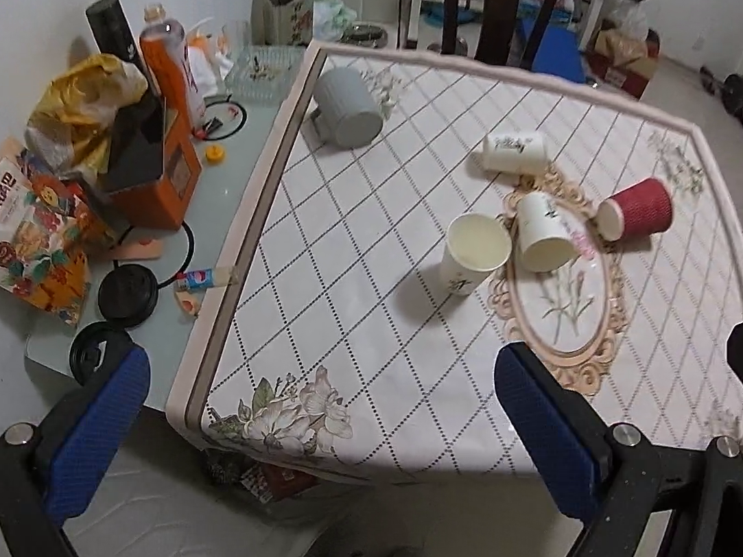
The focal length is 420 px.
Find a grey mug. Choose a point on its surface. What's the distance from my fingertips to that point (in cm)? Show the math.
Where the fingertips would meet: pixel (318, 331), depth ≈ 13.1 cm
Grey mug: pixel (348, 120), depth ≈ 57.9 cm
Ahead = object depth - fingertip depth = 57.9 - 13.1 = 44.8 cm
Right of the fingertips ≈ 4.2 cm
Down from the fingertips ≈ -17.6 cm
Straight-line distance = √(ahead² + right² + down²) = √(44.8² + 4.2² + (-17.6)²) = 48.3 cm
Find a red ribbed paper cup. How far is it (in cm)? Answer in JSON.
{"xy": [642, 210], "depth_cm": 47.1}
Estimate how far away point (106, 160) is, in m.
0.512
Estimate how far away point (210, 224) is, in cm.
57.3
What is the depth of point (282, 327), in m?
0.481
